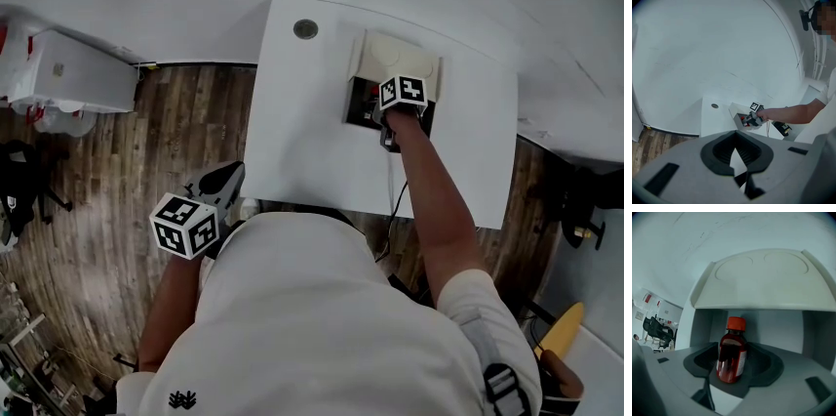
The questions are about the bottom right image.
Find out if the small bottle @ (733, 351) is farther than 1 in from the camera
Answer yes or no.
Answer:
yes
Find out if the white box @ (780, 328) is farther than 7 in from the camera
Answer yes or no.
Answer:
no
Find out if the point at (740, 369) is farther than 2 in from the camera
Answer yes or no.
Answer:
yes
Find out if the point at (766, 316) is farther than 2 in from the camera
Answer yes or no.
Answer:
yes
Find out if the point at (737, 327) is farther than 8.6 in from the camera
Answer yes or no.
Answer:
no
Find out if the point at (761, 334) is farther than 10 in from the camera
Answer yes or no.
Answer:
no
